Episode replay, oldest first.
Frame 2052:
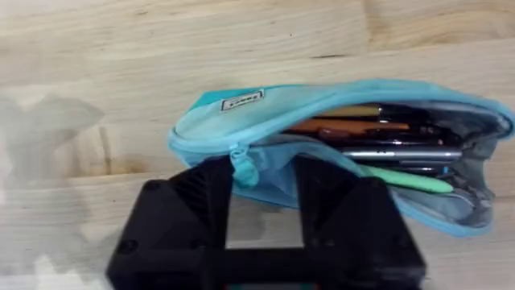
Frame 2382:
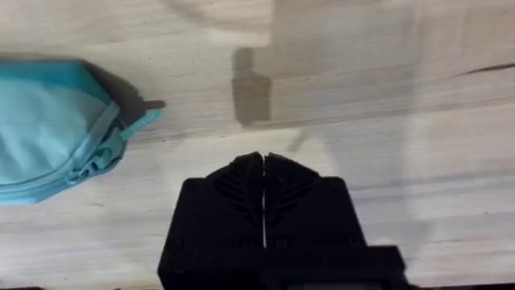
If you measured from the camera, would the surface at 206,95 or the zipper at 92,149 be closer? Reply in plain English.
Depth-wise, of the surface at 206,95 and the zipper at 92,149, the nearer is the zipper at 92,149.
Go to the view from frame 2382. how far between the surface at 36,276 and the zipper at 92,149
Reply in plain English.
distance from the surface at 36,276 to the zipper at 92,149 is roughly 0.356 m
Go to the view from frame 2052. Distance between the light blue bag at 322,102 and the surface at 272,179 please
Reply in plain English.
Going straight from the light blue bag at 322,102 to the surface at 272,179 covers 0.062 m.
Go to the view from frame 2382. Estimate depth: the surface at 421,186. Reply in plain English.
From the lens, the surface at 421,186 is about 0.297 m away.
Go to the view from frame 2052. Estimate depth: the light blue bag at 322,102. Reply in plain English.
From the lens, the light blue bag at 322,102 is about 0.177 m away.
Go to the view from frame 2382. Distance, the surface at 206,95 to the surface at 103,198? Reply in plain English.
Measured point to point, the surface at 206,95 and the surface at 103,198 are 0.175 m apart.
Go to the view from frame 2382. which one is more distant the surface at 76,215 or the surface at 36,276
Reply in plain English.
Measured from the camera, the farther of the surface at 76,215 and the surface at 36,276 is the surface at 36,276.
